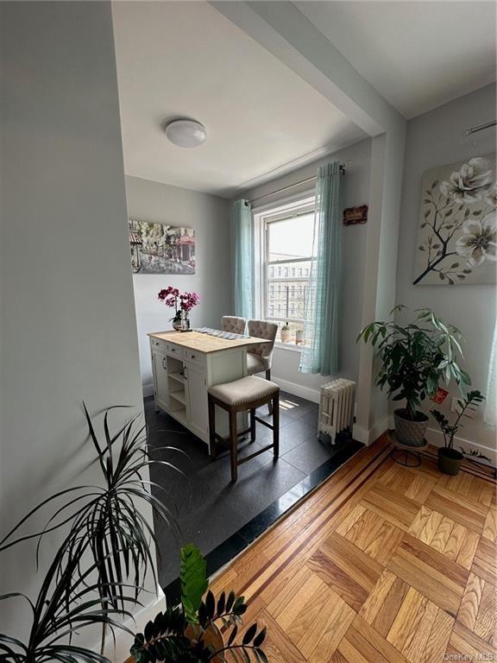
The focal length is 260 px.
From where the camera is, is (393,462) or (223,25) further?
(393,462)

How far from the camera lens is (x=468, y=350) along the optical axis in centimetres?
190

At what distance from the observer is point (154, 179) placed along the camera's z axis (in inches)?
119

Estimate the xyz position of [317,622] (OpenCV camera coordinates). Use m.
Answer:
(0.28, 1.18, 1.05)

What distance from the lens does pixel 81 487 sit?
2.59ft

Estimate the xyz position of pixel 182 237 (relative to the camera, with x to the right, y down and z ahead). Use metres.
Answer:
(-0.85, -1.20, 3.32)

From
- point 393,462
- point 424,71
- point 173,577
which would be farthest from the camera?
point 393,462

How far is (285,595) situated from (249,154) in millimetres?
3159

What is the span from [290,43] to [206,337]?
198cm

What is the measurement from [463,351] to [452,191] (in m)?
1.17

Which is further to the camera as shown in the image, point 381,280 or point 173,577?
point 381,280

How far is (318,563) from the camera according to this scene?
4.17 ft

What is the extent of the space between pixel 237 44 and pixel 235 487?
259cm

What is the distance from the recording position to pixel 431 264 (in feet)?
6.51

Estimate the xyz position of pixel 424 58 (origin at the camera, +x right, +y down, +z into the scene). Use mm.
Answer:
(1002, -1559, 1474)

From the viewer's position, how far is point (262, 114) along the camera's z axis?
6.22 feet

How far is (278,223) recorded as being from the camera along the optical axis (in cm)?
338

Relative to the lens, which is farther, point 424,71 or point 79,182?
point 424,71

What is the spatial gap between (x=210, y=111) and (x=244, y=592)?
2.85 metres

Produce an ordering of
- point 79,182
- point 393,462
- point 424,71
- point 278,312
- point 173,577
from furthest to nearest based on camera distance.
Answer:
1. point 278,312
2. point 393,462
3. point 424,71
4. point 173,577
5. point 79,182

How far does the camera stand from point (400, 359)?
181 cm

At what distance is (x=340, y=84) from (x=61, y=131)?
1524 mm

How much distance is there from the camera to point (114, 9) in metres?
1.18
